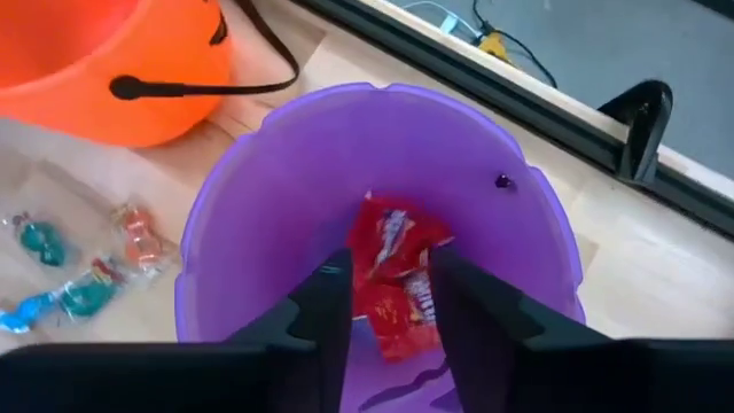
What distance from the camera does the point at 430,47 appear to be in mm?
299

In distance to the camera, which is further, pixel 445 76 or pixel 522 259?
pixel 445 76

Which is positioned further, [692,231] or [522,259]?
[692,231]

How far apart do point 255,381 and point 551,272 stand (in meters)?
0.17

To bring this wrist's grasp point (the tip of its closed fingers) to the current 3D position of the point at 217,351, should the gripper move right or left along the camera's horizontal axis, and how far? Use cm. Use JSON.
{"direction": "left", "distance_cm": 2.4}

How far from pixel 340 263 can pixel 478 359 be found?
39 millimetres

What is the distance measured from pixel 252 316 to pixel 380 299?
8.5 cm

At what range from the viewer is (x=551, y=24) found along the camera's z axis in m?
1.20

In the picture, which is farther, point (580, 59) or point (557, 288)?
point (580, 59)

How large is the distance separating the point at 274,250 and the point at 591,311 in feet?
0.77

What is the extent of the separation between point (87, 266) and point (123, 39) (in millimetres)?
208

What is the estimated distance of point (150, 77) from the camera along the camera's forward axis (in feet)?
0.70

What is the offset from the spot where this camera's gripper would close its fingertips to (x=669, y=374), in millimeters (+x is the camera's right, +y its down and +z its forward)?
(19, -2, -74)

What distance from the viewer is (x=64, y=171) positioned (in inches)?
12.33

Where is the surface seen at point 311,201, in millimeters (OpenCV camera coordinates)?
(-37, -1, 255)

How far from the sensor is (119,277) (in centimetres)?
29.7

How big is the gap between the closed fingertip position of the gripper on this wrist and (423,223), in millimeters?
157

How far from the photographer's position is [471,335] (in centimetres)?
7.8

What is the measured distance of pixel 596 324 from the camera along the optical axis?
0.27m

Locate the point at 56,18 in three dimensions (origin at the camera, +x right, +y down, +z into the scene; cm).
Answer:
(-24.4, -14.6, 29.2)

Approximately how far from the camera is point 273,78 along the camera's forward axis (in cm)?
31.6

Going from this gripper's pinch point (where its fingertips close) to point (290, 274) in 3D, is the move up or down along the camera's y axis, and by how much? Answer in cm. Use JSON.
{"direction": "down", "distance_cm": 3.2}

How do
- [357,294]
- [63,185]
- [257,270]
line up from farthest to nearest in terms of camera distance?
[63,185] > [357,294] > [257,270]

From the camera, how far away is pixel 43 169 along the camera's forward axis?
0.31 m

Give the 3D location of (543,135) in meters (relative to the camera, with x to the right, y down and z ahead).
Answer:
(0.141, -0.054, 0.295)

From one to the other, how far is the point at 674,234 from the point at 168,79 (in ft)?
1.22

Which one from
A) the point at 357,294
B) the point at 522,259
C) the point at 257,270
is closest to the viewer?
the point at 522,259
